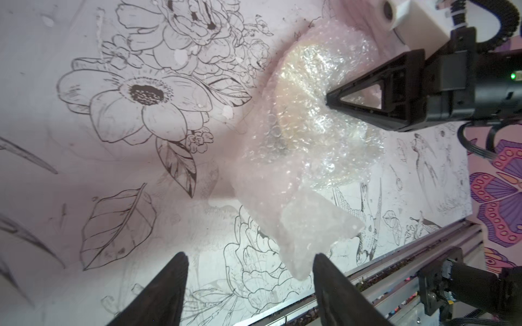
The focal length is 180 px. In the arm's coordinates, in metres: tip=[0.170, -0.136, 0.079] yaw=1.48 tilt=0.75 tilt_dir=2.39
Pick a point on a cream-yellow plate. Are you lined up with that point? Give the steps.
Cream-yellow plate: at (300, 112)
Spot straight below the gripper: (212, 230)
Gap right in the image ≈ 0.083 m
Gap up in the image ≈ 0.105 m
Image right, in the arm's axes = (cos(yaw), sin(yaw)) = (cos(1.48), sin(1.48)) = (0.091, 0.996)
Image up, in the arm's axes = (-sin(yaw), cos(yaw)) = (-0.996, 0.091)
Move = gap right × image right + gap up × image up = 0.083 × (0.091, 0.996) + 0.105 × (-0.996, 0.091) = (-0.097, 0.092) m
New position = tip + move = (0.170, -0.136) + (-0.097, 0.092) = (0.073, -0.044) m
Distance to move = √((-0.097)² + 0.092²) = 0.134 m
Lined up (within 0.02 m)? 0.134 ≥ 0.02, so no
